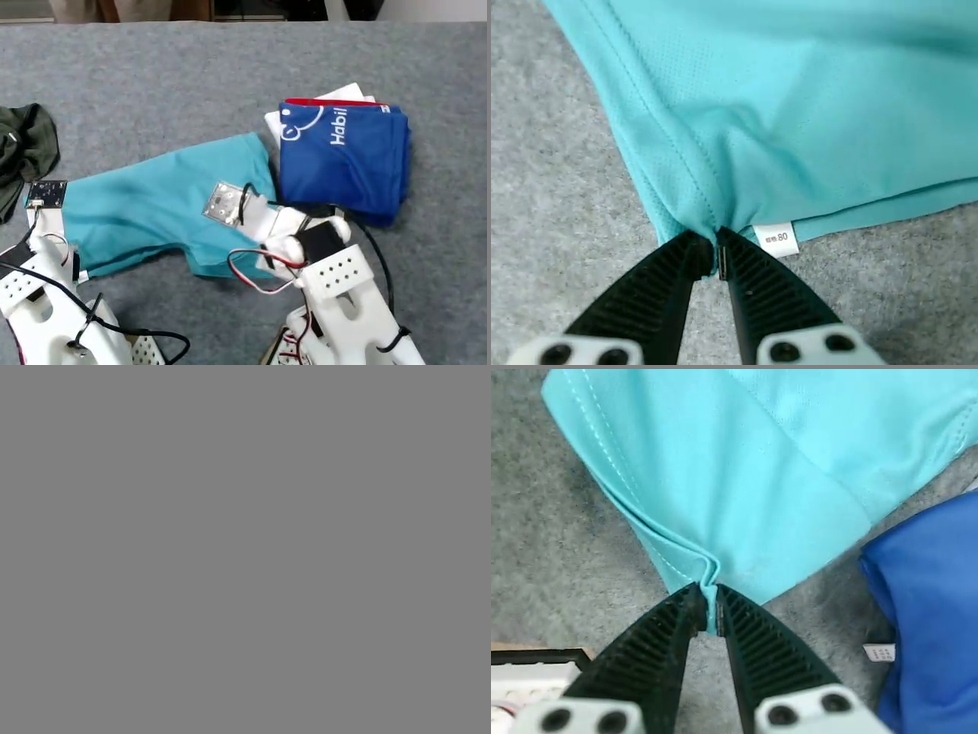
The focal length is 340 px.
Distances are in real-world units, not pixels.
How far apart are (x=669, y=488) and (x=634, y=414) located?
0.033 meters

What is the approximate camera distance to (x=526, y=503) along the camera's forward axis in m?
0.161

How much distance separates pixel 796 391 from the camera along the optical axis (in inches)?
6.12

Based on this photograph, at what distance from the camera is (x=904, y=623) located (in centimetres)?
15.7

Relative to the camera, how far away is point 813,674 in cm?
8.8

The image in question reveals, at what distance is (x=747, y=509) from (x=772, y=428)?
0.126 feet

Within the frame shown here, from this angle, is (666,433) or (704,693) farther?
(704,693)

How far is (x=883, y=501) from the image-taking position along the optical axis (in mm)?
171

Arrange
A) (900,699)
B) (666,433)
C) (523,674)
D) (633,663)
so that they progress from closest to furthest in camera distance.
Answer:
(633,663) → (666,433) → (523,674) → (900,699)

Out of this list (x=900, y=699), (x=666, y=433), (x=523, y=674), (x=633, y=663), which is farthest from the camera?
(x=900, y=699)

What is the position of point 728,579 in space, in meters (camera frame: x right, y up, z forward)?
(-0.001, -0.016, 0.168)

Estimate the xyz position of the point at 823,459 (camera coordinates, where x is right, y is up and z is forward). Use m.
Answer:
(0.044, 0.042, 0.165)

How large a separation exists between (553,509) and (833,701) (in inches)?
5.72

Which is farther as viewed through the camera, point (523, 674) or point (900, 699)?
point (900, 699)

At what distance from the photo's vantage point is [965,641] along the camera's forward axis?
0.164 metres

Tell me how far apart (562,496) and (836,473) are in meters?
0.130

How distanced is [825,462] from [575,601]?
0.466 ft

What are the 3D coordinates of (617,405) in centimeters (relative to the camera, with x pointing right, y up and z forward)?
(-4.6, 5.8, 14.2)

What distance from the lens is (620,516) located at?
0.168 meters

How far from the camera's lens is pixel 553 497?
162 mm

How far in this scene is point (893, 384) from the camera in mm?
162

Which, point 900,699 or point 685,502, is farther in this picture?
point 900,699

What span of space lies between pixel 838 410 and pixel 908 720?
0.558 feet
